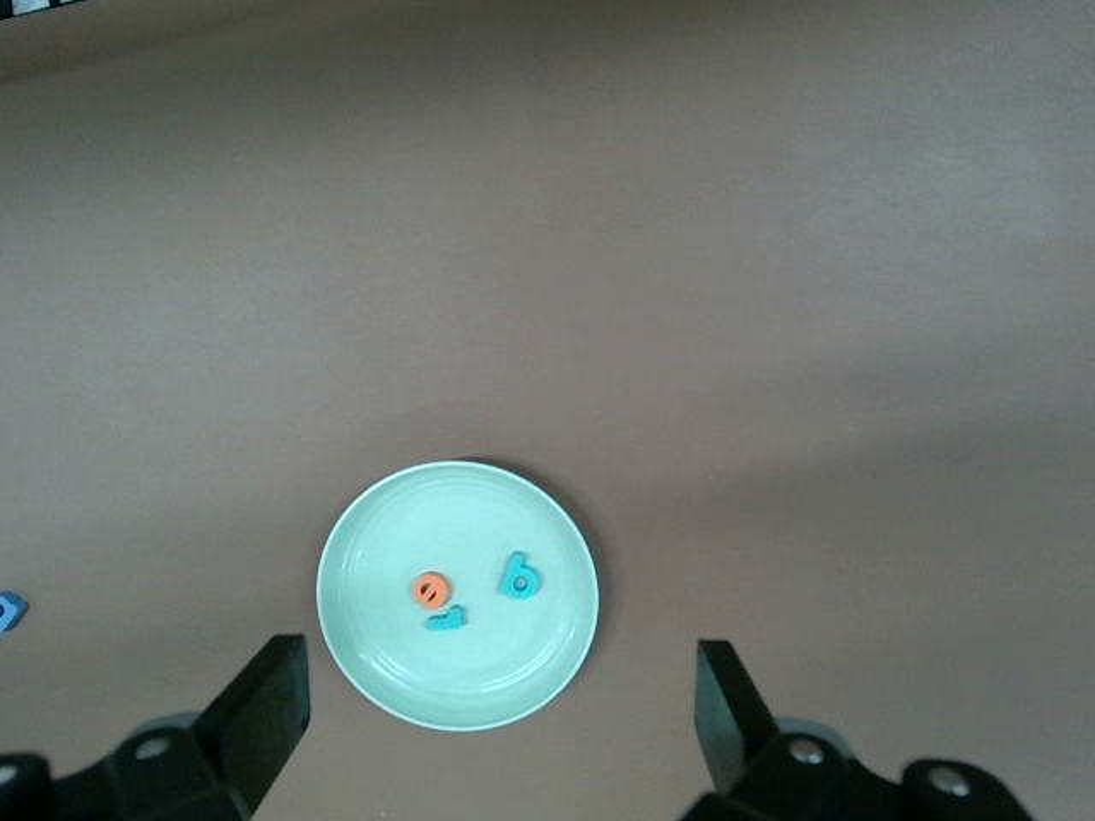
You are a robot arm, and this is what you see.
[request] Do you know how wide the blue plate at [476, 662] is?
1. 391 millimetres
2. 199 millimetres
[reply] 2
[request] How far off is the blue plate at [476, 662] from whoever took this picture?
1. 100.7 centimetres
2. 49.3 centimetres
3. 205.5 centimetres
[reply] 2
